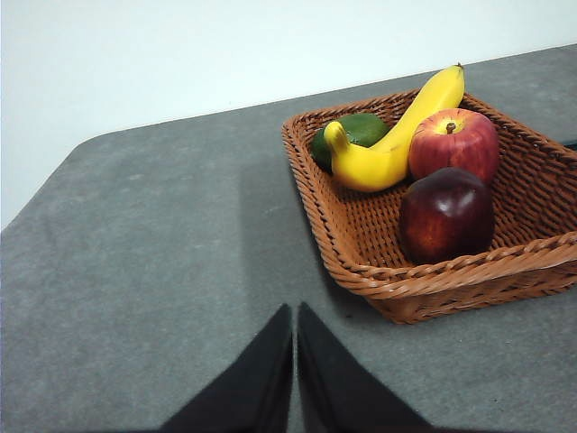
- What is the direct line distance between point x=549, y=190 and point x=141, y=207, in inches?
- 15.4 in
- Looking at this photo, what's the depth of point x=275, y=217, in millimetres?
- 398 mm
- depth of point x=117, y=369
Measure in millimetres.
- 270 mm
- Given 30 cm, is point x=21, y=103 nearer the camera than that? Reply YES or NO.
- NO
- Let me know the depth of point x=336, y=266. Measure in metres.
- 0.229 m
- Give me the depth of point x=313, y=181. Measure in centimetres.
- 31.4 cm
